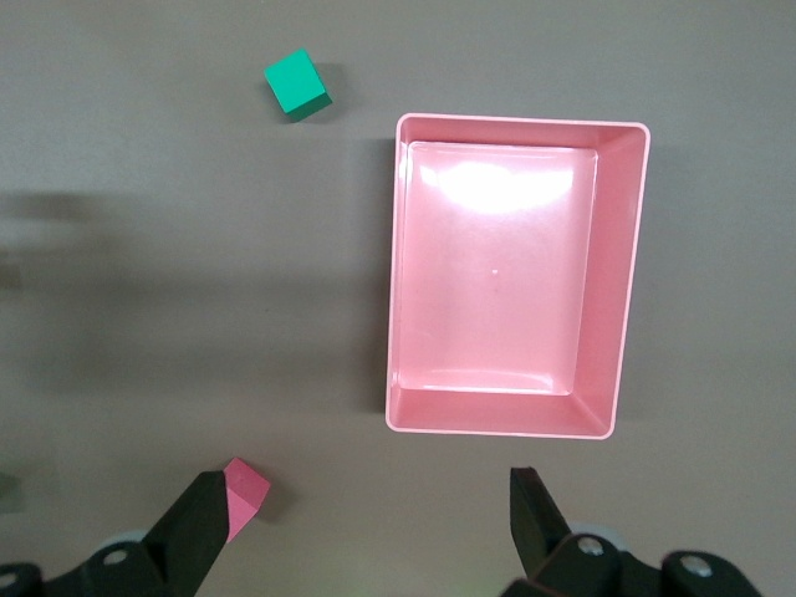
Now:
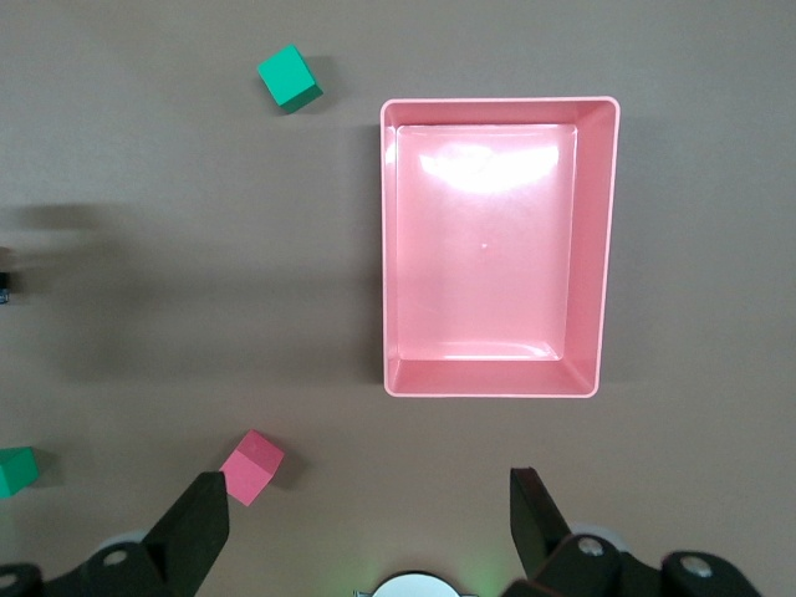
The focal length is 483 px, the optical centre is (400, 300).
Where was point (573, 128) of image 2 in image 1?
[594, 154]
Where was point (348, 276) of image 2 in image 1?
[349, 297]
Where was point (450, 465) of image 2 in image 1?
[448, 503]
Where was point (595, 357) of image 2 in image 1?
[611, 396]
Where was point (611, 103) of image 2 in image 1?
[641, 130]
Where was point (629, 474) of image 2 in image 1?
[636, 518]
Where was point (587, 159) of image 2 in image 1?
[609, 187]
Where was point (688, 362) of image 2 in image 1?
[702, 402]
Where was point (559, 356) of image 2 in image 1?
[568, 391]
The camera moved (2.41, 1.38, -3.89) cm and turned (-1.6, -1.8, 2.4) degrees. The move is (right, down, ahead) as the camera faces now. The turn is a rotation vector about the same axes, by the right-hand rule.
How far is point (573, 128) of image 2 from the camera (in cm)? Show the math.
Match in image 1: (594, 154)
Lens distortion: small
With the camera's turn undone = (594, 154) rotated by (1.6, 1.8, -2.4) degrees = (607, 129)
Shift in x = 607 - 573 = 34 px
Pixels from centre = 607 - 400 = 207 px
Depth = (focal length · move right - pixels from centre · move ahead) / shift = (483 · 2.41 - 207 · (-3.89)) / 34 = (1164.03 - (-805.23)) / 34 = 1969.26 / 34 = 57.9 cm
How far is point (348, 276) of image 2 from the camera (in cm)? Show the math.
Match in image 1: (349, 297)
Lens distortion: small
With the camera's turn undone = (349, 297) rotated by (1.6, 1.8, -2.4) degrees = (364, 285)
Shift in x = 364 - 348 = 16 px
Pixels from centre = 364 - 400 = -36 px
Depth = (focal length · move right - pixels from centre · move ahead) / shift = (483 · 2.41 - (-36) · (-3.89)) / 16 = (1164.03 - 140.04) / 16 = 1023.99 / 16 = 64.0 cm
